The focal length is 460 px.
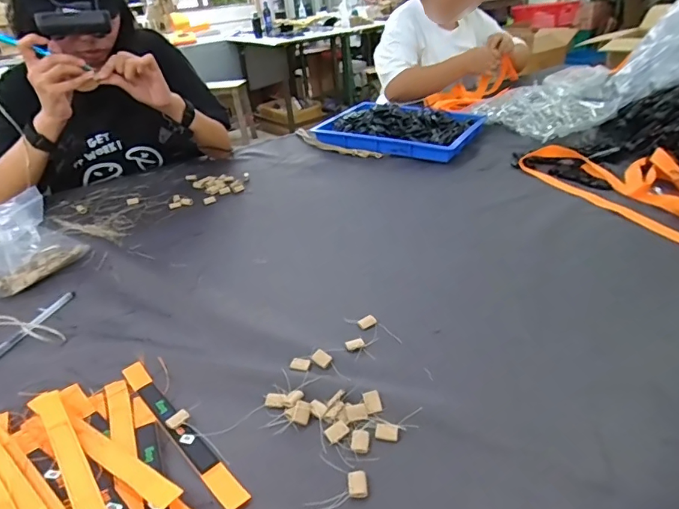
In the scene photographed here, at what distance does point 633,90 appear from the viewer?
3.418 feet

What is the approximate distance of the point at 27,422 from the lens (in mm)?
450

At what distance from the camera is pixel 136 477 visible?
0.378 metres

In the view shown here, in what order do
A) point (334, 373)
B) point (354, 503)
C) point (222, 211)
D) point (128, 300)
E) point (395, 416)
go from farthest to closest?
point (222, 211) → point (128, 300) → point (334, 373) → point (395, 416) → point (354, 503)

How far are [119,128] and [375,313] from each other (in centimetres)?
69.0

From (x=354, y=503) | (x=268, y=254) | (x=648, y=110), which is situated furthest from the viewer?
(x=648, y=110)

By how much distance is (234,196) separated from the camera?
2.863 feet

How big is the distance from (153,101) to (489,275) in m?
0.636

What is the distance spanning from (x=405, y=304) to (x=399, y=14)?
1110 millimetres

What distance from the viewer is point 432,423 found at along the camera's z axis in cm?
41.9

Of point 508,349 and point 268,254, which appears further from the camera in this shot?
point 268,254

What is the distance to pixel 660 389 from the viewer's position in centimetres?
44.0

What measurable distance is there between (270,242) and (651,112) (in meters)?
0.798

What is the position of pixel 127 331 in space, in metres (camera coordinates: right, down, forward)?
(-0.258, 0.093, 0.560)

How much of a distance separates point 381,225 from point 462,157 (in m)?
0.365

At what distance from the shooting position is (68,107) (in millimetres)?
753

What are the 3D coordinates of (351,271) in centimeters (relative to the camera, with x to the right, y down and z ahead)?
(1.6, 2.3, 65.0)

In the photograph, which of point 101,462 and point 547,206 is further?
point 547,206

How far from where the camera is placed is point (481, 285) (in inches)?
23.28

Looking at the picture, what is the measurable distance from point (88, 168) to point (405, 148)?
2.135ft

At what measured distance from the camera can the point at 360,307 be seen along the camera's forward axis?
22.63 inches

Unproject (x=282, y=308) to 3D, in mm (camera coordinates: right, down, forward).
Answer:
(-72, 68, 580)

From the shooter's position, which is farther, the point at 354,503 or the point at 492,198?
the point at 492,198
